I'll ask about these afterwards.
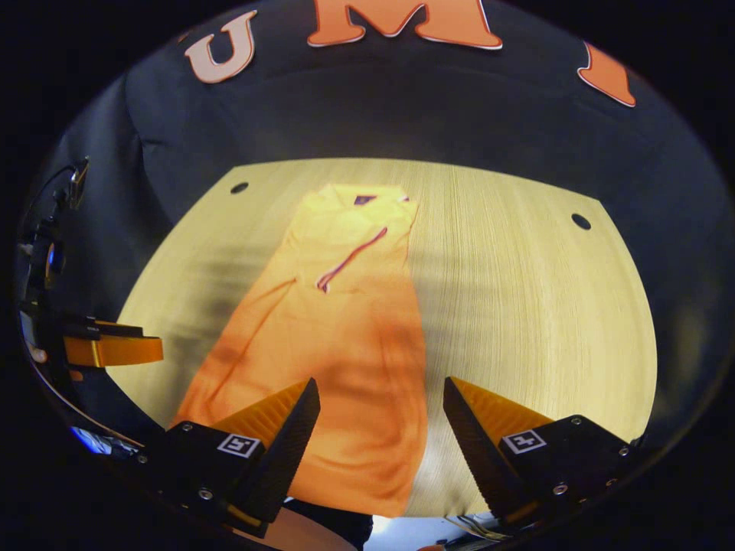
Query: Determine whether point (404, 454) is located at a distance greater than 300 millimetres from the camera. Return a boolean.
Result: False
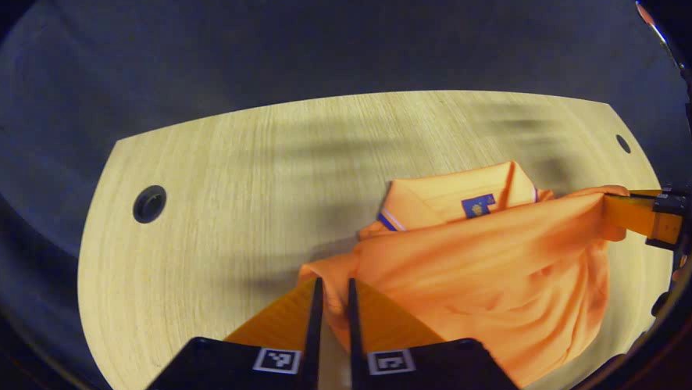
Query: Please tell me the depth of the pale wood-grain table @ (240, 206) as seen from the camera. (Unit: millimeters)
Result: 229
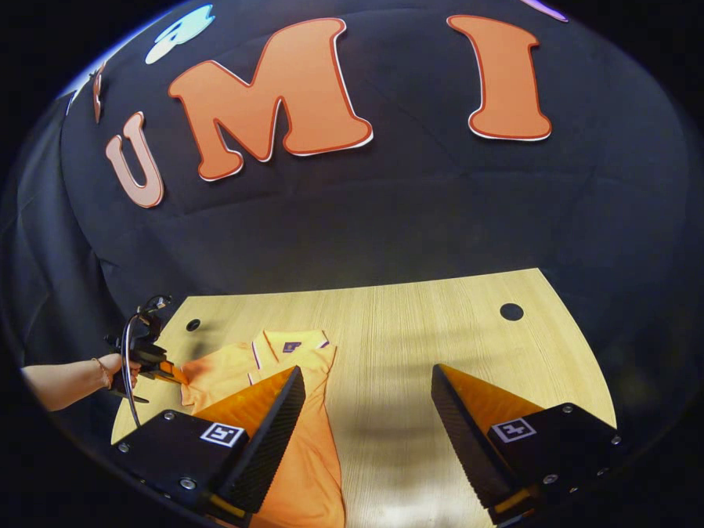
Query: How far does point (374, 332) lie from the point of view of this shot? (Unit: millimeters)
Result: 490
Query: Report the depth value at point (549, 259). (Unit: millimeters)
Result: 473
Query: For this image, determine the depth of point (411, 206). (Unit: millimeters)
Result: 441
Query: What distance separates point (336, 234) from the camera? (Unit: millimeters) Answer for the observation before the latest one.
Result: 210
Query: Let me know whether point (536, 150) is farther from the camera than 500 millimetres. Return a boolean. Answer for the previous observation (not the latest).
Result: False
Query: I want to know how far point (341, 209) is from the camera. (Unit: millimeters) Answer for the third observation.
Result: 467
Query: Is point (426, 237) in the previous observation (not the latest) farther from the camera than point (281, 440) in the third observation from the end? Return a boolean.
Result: True
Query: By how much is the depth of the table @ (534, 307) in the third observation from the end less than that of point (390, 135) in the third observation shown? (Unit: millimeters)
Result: 70
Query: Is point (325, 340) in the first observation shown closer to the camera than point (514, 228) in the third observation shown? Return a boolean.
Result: True
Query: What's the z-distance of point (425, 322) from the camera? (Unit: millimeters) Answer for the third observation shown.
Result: 479
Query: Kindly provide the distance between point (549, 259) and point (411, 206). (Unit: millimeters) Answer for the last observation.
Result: 387
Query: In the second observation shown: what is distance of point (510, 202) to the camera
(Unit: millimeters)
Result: 207
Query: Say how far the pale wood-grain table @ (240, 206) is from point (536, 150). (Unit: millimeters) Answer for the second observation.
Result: 356
